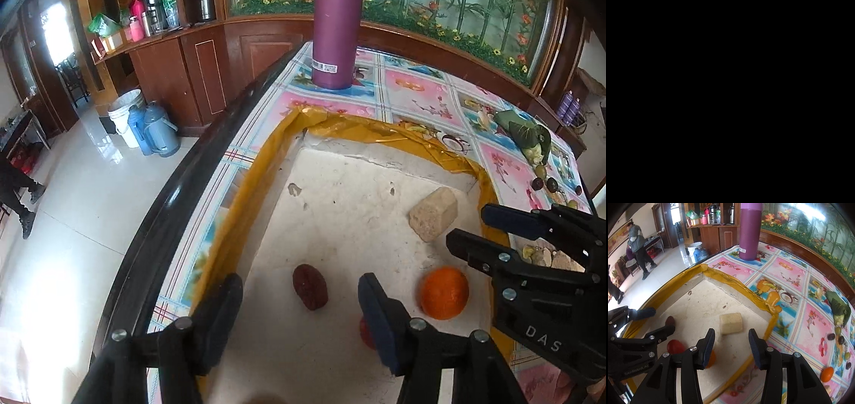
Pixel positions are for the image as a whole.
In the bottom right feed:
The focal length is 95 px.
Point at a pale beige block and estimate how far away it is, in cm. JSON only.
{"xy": [731, 323], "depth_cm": 13.0}
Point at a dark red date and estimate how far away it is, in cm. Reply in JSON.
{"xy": [669, 320], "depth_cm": 14.8}
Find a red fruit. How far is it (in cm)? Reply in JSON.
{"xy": [676, 346], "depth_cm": 11.4}
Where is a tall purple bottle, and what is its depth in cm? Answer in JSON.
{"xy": [749, 231], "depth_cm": 20.4}
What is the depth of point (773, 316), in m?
0.129
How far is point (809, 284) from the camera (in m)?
0.227
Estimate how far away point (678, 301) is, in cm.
18.4
